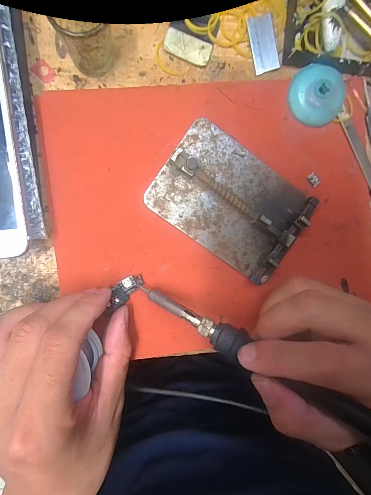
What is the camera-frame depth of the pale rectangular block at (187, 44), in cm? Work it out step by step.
Edge pixels: (164, 38), (210, 57)
True size across the line of sight ≈ 3.7 cm
Size in the image = √((210 − 164)² + (57 − 38)²) = 50 px
Focal length ≈ 260 px
Depth = focal length × true size / size in the image = 260 × 3.7 / 50 = 19.2 cm
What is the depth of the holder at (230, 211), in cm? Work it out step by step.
Edge pixels: (169, 157), (292, 245)
True size across the line of sight ≈ 11.4 cm
Size in the image = √((292 − 169)² + (245 − 157)²) = 151 px
Depth = focal length × true size / size in the image = 260 × 11.4 / 151 = 19.6 cm
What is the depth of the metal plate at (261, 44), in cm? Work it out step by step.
Edge pixels: (258, 16), (268, 72)
True size across the line of sight ≈ 4.4 cm
Size in the image = √((268 − 258)² + (72 − 16)²) = 57 px
Depth = focal length × true size / size in the image = 260 × 4.4 / 57 = 20.1 cm
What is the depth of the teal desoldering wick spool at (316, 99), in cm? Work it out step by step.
Edge pixels: (317, 63), (316, 127)
True size across the line of sight ≈ 4.9 cm
Size in the image = √((317 − 316)² + (127 − 63)²) = 64 px
Depth = focal length × true size / size in the image = 260 × 4.9 / 64 = 19.9 cm
